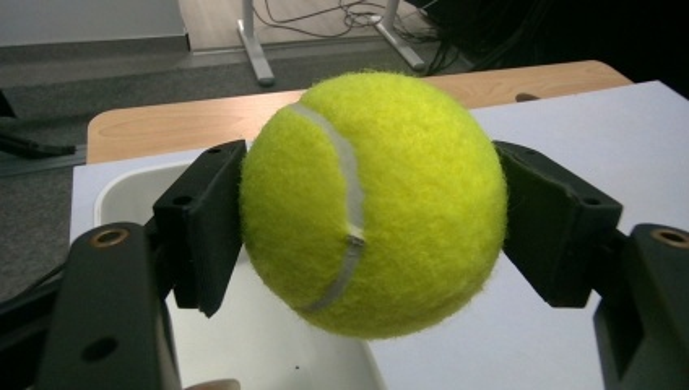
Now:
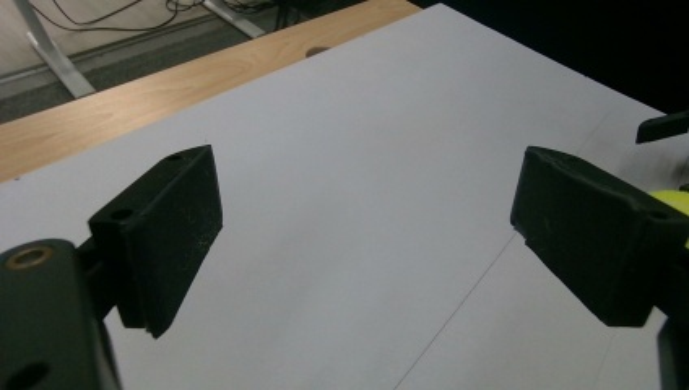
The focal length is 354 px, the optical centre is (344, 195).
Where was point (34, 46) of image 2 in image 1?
[240, 31]
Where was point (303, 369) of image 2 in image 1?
[519, 360]
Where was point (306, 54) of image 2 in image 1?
[516, 98]
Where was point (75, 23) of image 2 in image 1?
[272, 20]
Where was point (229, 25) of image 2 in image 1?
[393, 48]
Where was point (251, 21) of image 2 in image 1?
[413, 50]
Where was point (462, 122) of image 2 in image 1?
[677, 202]
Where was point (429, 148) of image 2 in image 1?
[641, 216]
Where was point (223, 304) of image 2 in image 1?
hidden
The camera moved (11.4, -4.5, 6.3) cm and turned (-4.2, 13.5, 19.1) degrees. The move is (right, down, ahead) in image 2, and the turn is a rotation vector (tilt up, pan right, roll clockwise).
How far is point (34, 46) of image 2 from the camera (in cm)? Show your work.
Same point in image 1: (240, 31)
Lens distortion: small
Corrected for the turn = (240, 31) rotated by (4.2, -13.5, -19.1) degrees = (72, 41)
Shift in x = 72 - 34 = 38 px
Pixels from centre = 72 - 344 = -272 px
Depth = (focal length * move right - pixels from centre * move ahead) / shift = (354 * 11.4 - (-272) * 6.3) / 38 = (4035.6 - (-1713.6)) / 38 = 5749.2 / 38 = 151.3 cm
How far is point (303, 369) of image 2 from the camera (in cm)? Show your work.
Same point in image 1: (519, 360)
Lens distortion: small
Corrected for the turn = (519, 360) rotated by (4.2, -13.5, -19.1) degrees = (457, 271)
Shift in x = 457 - 303 = 154 px
Pixels from centre = 457 - 344 = 113 px
Depth = (focal length * move right - pixels from centre * move ahead) / shift = (354 * 11.4 - 113 * 6.3) / 154 = (4035.6 - 711.9) / 154 = 3323.7 / 154 = 21.6 cm
